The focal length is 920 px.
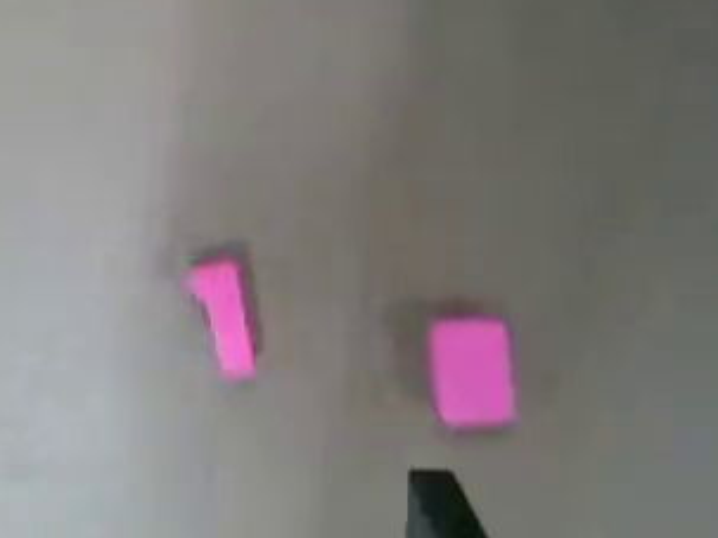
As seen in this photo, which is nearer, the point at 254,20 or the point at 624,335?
the point at 254,20

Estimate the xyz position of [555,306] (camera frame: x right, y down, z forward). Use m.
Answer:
(0.063, 0.012, 0.314)

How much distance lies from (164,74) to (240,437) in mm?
123

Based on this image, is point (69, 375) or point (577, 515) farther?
point (577, 515)

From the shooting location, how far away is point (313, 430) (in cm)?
31.2

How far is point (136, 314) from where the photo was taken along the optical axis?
30.0cm

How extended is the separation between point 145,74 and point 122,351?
0.302 feet

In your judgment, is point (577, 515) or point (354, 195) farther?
point (577, 515)

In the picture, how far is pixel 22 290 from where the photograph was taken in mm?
295

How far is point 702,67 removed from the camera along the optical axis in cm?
30.7

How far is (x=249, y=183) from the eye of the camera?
29.8 centimetres

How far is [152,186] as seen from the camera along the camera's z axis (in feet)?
0.968

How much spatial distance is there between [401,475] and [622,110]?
0.139 meters

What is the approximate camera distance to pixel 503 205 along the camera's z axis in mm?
308

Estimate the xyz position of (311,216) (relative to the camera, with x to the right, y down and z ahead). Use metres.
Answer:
(-0.016, -0.017, 0.302)

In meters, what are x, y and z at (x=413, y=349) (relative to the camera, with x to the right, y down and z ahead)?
(0.017, 0.026, 0.312)

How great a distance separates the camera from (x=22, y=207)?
0.292m

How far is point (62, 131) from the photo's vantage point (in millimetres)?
289

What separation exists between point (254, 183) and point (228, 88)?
0.032 metres

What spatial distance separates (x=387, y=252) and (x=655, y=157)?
0.091 meters

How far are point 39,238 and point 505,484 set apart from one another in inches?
6.88
